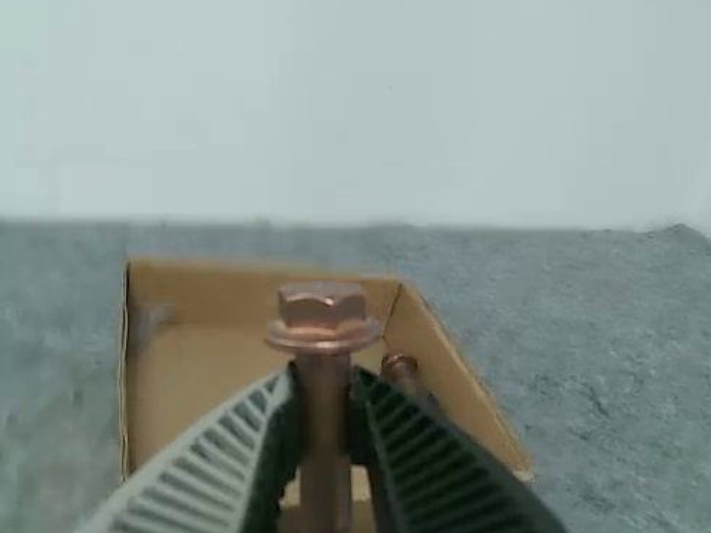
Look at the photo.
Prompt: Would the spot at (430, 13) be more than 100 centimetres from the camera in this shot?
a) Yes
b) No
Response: b)

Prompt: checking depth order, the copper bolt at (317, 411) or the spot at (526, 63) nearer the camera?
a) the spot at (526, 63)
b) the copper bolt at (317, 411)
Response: b)

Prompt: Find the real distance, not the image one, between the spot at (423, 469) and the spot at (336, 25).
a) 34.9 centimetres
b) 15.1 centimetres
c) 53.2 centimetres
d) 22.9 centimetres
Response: c)

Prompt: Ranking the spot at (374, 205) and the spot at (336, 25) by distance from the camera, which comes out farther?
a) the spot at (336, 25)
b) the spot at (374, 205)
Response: b)

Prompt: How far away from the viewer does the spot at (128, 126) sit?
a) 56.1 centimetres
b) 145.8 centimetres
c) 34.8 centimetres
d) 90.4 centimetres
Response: a)

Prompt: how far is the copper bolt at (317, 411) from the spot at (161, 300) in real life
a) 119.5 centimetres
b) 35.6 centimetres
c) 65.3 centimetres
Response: b)

